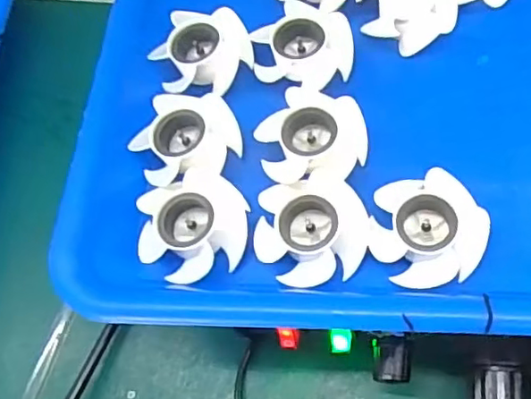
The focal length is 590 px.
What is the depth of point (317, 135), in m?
0.24
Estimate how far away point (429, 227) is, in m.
0.22
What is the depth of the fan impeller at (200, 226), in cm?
23.5
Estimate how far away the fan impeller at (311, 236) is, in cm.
22.8
